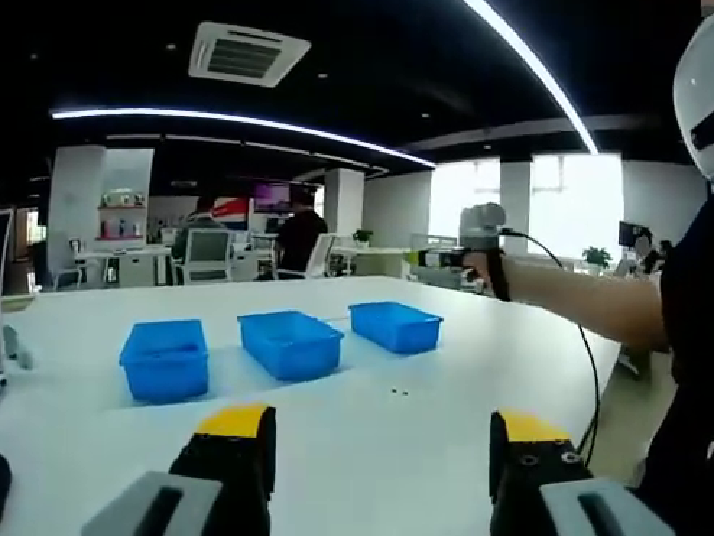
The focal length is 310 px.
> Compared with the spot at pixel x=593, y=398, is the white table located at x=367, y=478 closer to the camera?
Yes.
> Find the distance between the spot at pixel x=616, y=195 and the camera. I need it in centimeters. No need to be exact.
279 cm.
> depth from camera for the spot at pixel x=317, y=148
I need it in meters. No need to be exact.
4.45 m.
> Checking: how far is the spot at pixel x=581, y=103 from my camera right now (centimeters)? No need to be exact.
220 cm.
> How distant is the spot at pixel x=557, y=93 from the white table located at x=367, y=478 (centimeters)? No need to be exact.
303 cm.
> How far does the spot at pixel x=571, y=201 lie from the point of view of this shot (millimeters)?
3257 mm.
